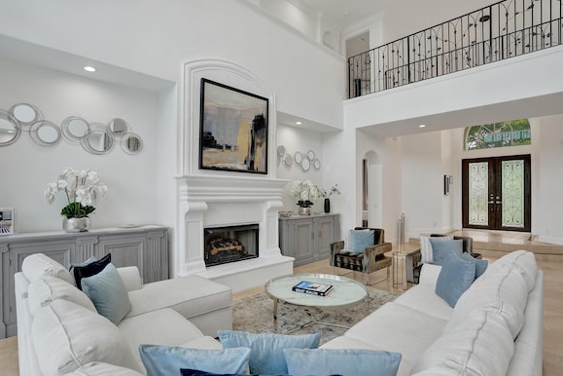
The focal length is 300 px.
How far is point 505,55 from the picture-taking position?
26.3ft

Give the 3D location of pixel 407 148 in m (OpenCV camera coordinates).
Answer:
(3.66, -1.14, 8.82)

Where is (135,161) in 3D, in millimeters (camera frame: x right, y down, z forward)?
(-2105, -382, 4203)

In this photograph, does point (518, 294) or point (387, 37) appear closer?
point (518, 294)

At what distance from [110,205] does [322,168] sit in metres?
4.65

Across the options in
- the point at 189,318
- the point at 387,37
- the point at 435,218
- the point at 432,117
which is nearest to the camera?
the point at 189,318

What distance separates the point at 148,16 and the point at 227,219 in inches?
115

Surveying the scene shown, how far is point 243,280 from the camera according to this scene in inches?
172

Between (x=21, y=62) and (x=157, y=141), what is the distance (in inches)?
67.7

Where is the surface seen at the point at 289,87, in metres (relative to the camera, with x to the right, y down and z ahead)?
(0.13, -1.88, 5.60)

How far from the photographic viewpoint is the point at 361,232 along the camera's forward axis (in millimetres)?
4860

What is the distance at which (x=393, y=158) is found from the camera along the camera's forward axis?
8.44 meters

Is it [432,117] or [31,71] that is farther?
[432,117]

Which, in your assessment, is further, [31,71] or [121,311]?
[31,71]

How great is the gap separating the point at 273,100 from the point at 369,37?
3.91 meters

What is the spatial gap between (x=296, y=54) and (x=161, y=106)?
2.85 meters

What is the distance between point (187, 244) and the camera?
13.0 feet

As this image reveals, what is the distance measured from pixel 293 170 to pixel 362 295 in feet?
12.8

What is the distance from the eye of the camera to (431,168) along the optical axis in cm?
888

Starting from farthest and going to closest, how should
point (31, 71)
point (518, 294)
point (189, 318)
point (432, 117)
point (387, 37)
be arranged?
point (387, 37) > point (432, 117) > point (31, 71) > point (189, 318) > point (518, 294)

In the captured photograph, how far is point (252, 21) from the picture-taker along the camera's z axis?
4.98 meters

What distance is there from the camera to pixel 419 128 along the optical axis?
6626 mm

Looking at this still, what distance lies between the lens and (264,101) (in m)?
5.05
